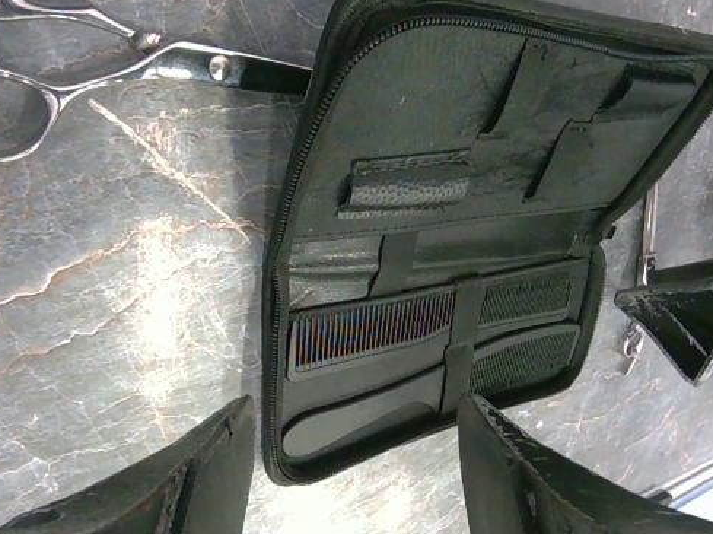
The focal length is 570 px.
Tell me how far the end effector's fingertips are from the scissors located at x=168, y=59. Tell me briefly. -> The Euclidean distance from the gripper fingertips to the scissors located at x=168, y=59 is 11.8 cm.
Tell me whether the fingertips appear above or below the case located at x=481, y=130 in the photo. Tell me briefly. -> In the photo, the fingertips are below the case located at x=481, y=130.
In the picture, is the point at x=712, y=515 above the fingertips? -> No.
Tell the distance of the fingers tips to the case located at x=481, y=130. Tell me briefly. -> The case located at x=481, y=130 is located 12.7 cm from the end effector's fingertips.
